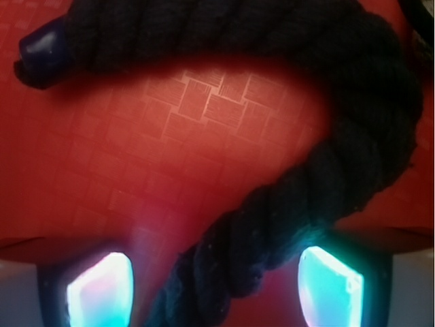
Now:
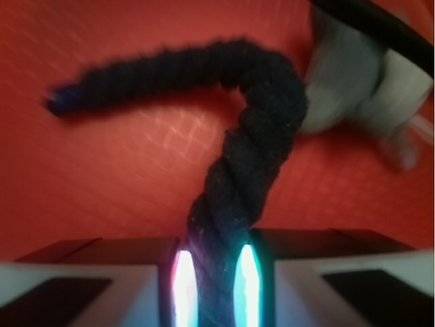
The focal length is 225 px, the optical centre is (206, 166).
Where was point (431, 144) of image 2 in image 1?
out of view
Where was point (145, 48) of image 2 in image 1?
out of view
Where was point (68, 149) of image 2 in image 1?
[53, 147]
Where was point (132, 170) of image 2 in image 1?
[154, 168]
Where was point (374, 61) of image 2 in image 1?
out of view
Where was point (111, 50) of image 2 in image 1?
out of view
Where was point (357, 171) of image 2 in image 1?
out of view
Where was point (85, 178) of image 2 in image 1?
[84, 189]
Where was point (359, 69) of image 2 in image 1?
out of view
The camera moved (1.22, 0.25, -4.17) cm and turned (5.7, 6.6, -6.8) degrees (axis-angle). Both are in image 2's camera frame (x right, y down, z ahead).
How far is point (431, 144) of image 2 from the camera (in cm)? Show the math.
Same point in image 1: out of view, so can't triangulate
Estimated depth ≈ 12.2 cm
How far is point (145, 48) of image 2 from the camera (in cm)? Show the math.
Same point in image 1: out of view, so can't triangulate
Estimated depth ≈ 10.3 cm
